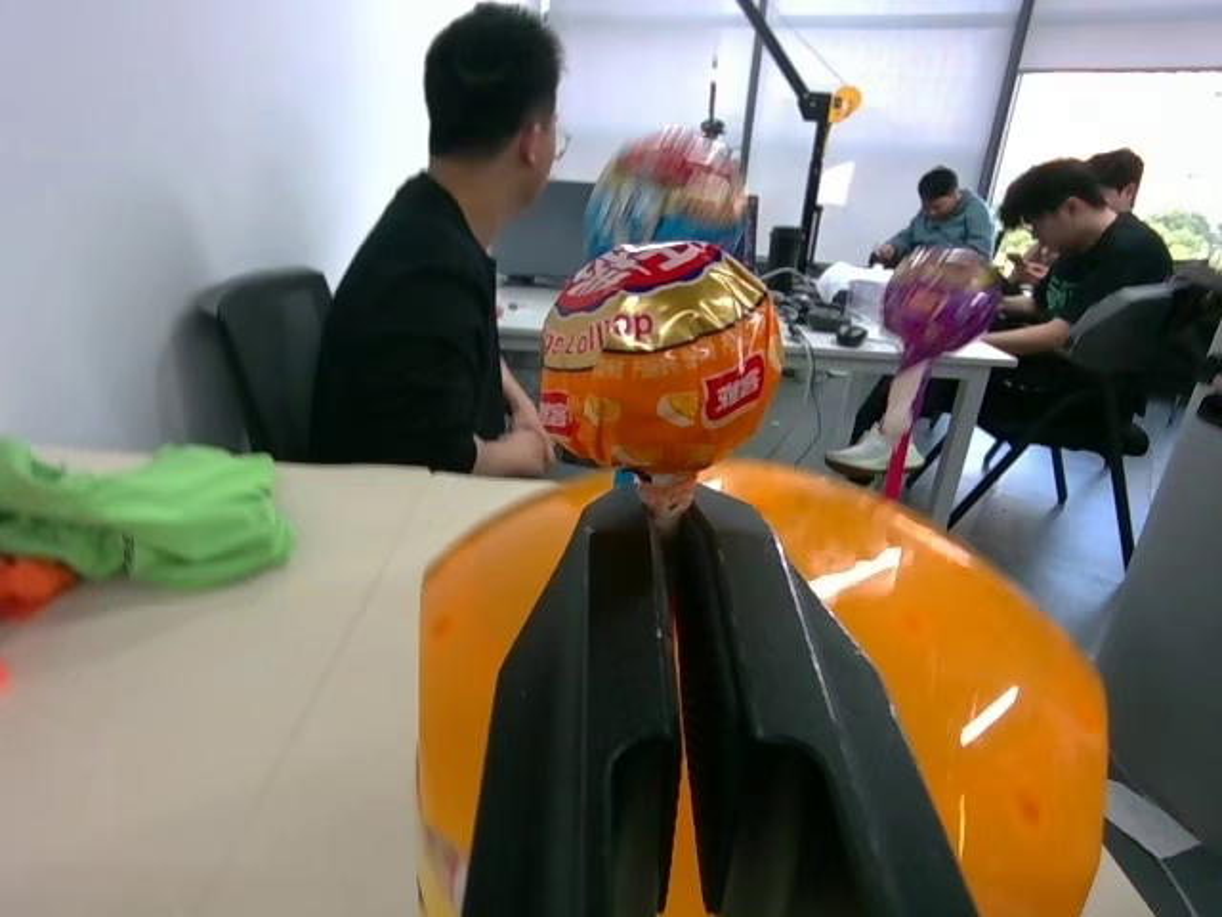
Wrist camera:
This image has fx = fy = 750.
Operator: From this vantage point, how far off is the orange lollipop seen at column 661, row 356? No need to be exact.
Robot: 3 in or so.
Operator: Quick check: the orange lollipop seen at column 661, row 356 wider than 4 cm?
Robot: nope
